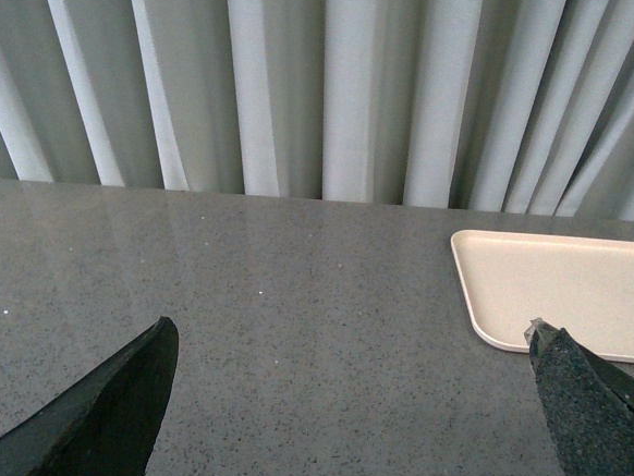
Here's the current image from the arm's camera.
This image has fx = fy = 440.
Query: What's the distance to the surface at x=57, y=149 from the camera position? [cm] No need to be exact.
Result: 74 cm
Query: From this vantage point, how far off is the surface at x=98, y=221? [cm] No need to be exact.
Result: 65 cm
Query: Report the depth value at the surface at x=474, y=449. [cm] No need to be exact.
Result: 33 cm
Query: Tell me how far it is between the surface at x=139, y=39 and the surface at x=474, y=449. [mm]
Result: 606 mm
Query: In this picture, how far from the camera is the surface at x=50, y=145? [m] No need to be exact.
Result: 0.73 m
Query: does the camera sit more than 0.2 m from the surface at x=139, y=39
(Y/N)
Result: Y
